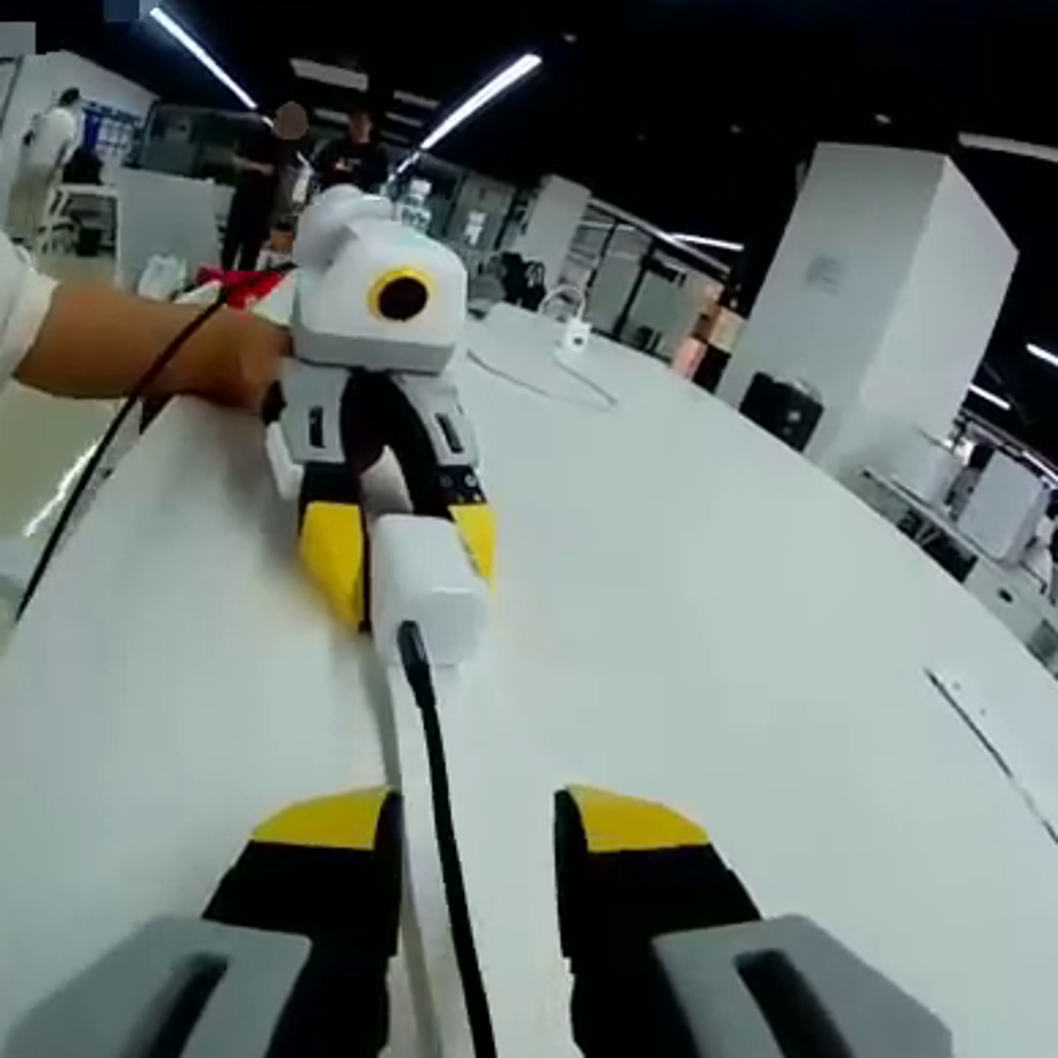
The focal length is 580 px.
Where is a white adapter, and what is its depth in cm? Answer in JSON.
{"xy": [430, 586], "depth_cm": 18.7}
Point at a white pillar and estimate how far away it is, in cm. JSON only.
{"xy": [887, 285], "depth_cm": 215.2}
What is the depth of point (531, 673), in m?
0.221
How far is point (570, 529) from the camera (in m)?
0.357
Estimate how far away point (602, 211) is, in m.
5.523
